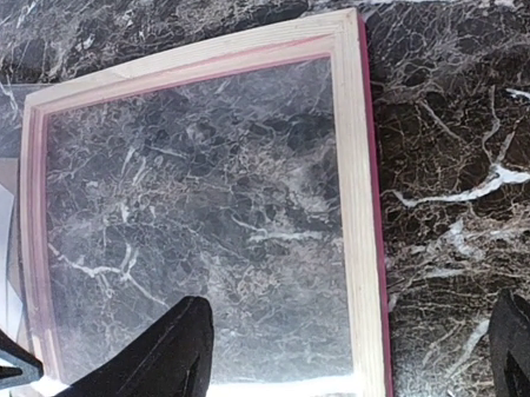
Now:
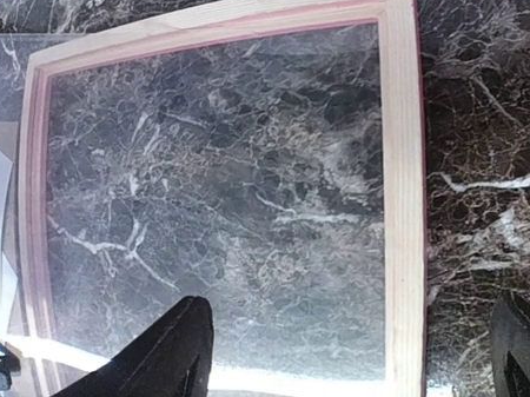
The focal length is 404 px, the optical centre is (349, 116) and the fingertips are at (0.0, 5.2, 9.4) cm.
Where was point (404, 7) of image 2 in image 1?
[351, 42]
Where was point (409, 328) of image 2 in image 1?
[370, 333]
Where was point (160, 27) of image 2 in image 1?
[141, 69]
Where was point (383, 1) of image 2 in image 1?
[333, 37]
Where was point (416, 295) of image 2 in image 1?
[373, 302]
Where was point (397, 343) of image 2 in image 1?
[360, 347]
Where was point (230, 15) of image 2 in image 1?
[201, 57]
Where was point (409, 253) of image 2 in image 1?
[364, 264]
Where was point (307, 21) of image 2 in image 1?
[269, 59]
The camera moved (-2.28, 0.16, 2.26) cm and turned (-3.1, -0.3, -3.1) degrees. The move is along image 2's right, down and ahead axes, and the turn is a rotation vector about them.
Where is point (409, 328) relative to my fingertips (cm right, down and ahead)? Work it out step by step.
In image 1: (370, 333)
Lens distortion: too large to triangulate
Depth by eye: about 17.1 cm
Right of the camera: about 2.8 cm
Down from the camera: about 10.0 cm
Offset = (right, down, depth) - fingertips = (2.8, 10.0, 17.1) - (0.0, 5.2, 9.4) = (2.8, 4.8, 7.7) cm
If I closed now, would that point be between the fingertips? no
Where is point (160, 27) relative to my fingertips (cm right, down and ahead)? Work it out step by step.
In image 1: (141, 69)
Lens distortion: too large to triangulate
Depth by eye: about 23.8 cm
Right of the camera: about -12.2 cm
Down from the camera: about -5.7 cm
Offset = (right, down, depth) - fingertips = (-12.2, -5.7, 23.8) - (0.0, 5.2, 9.4) = (-12.2, -10.9, 14.4) cm
If I closed now, would that point be between the fingertips? no
